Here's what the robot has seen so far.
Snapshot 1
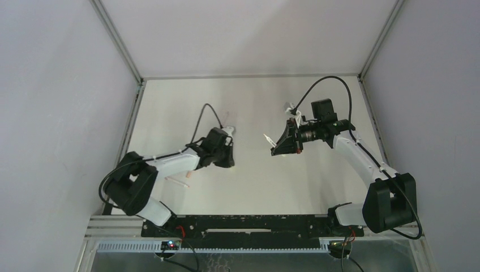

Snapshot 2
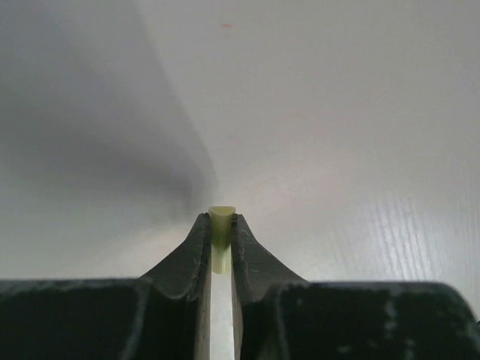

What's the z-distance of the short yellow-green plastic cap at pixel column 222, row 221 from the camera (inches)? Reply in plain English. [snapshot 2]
Looks like 5.1 inches.
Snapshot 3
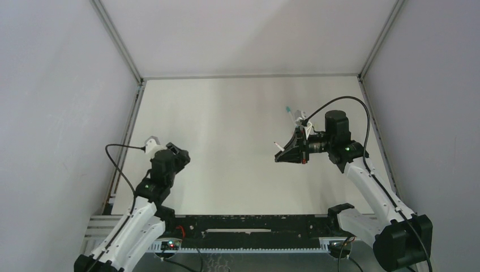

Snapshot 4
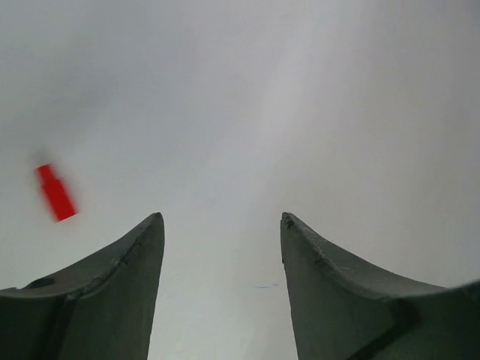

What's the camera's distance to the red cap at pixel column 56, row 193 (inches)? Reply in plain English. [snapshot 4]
Approximately 7.2 inches.
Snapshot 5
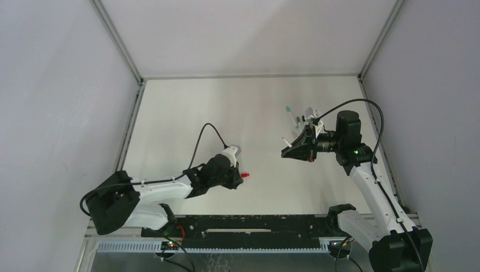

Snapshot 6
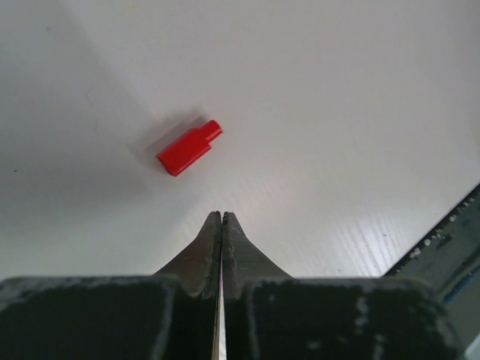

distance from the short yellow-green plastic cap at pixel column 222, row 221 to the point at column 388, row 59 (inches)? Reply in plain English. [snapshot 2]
~4.9 inches
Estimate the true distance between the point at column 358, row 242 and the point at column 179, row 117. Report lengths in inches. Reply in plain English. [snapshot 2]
Close to 5.2 inches.
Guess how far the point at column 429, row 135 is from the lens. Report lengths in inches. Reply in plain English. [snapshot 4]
It's roughly 16.0 inches from the lens.
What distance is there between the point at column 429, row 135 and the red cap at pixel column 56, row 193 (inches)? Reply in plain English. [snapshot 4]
Close to 16.3 inches.
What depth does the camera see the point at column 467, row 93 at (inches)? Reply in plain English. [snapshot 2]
Estimated at 7.8 inches.
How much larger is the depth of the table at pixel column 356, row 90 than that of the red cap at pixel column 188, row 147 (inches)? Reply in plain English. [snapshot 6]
By about 2.2 inches.
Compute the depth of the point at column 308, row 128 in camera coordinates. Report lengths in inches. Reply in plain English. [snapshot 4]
Depth: 11.9 inches.
